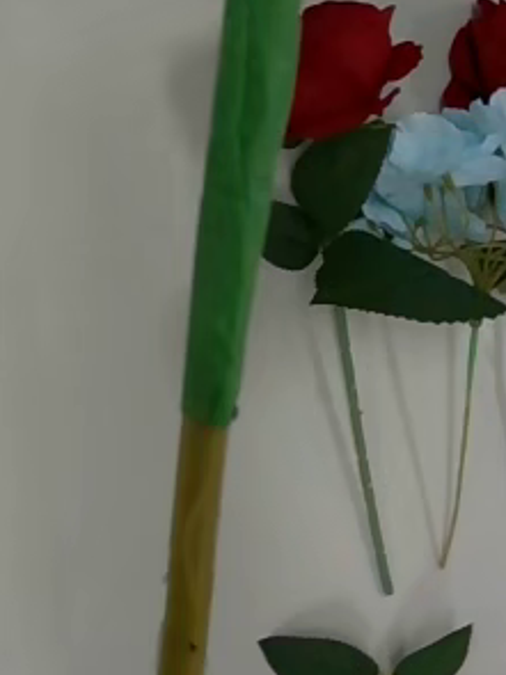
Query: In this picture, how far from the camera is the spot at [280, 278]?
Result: 48.5 cm
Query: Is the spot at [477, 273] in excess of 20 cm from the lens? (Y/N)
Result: Y
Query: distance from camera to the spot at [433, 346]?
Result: 54.1 cm
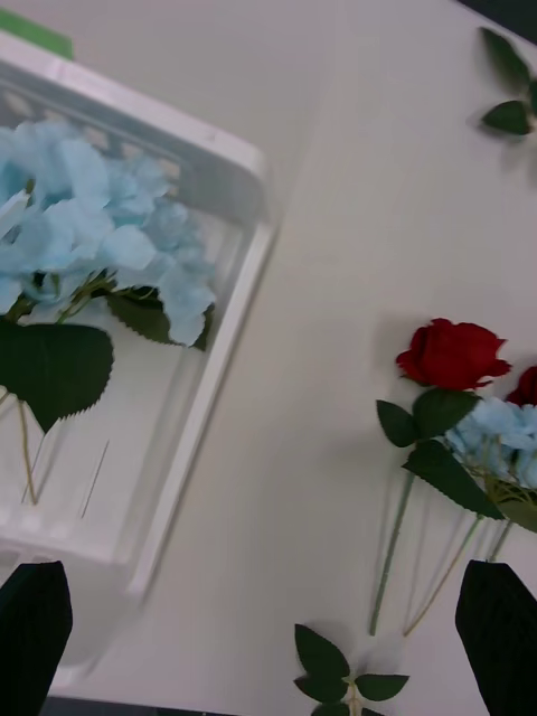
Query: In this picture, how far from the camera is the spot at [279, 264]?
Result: 39.7 cm
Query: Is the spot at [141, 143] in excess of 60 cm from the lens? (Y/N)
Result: N
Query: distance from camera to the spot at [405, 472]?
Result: 44.8 cm
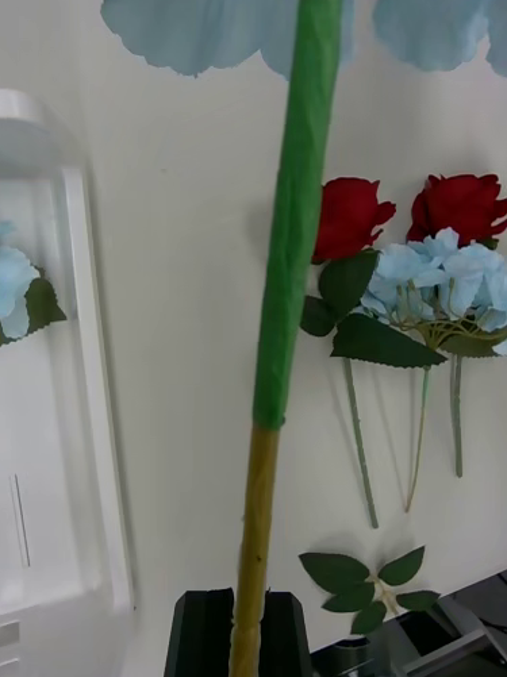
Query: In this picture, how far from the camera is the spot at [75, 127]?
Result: 38.5 cm
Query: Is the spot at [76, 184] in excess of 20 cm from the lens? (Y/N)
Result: Y
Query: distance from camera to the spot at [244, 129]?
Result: 43.7 cm
